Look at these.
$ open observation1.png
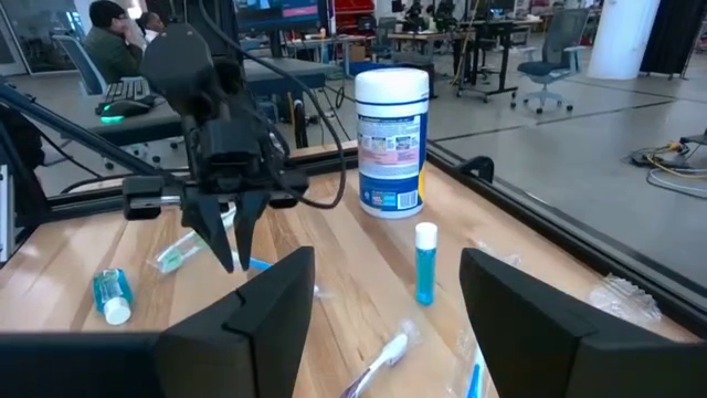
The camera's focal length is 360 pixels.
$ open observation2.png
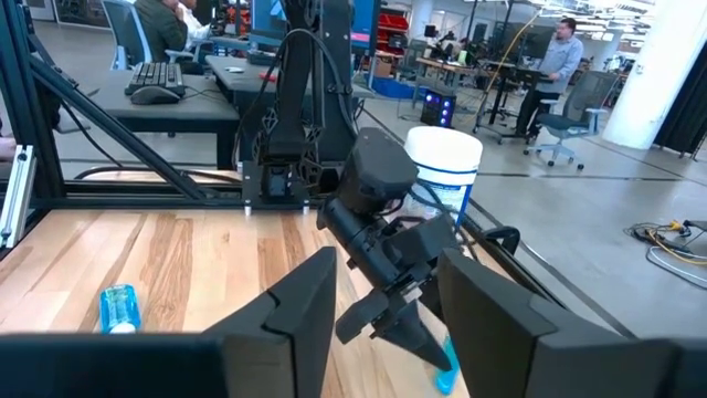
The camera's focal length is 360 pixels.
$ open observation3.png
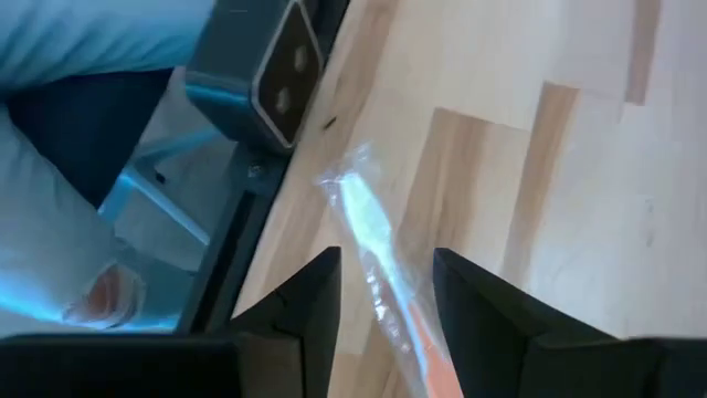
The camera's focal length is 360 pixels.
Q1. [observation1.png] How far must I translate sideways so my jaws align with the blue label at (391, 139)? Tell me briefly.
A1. 4.2cm right to line up with the blue label at (391, 139).

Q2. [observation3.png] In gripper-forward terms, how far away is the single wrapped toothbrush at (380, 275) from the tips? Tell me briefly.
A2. Roughly 2.8cm.

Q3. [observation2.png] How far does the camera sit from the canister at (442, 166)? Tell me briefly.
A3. Estimated at 47.2cm.

